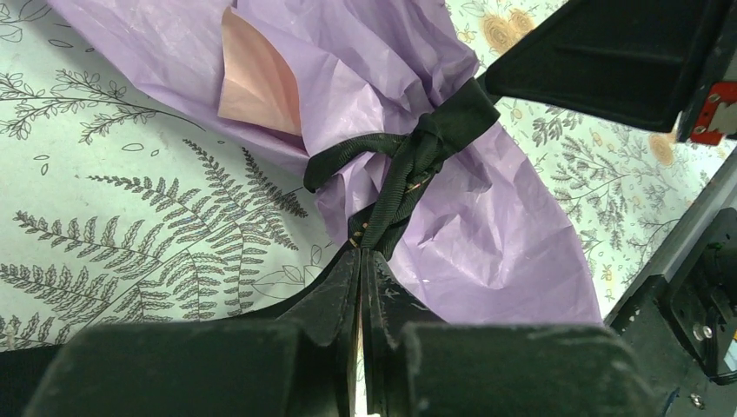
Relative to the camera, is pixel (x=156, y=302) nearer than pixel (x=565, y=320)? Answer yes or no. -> Yes
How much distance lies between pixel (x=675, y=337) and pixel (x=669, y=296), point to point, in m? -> 0.033 m
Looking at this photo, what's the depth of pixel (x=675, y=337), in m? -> 0.304 m
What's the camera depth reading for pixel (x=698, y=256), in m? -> 0.341 m
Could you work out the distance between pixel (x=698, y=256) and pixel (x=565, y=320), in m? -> 0.250 m
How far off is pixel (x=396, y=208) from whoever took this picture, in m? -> 0.154 m
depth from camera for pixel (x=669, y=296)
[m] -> 0.308 m
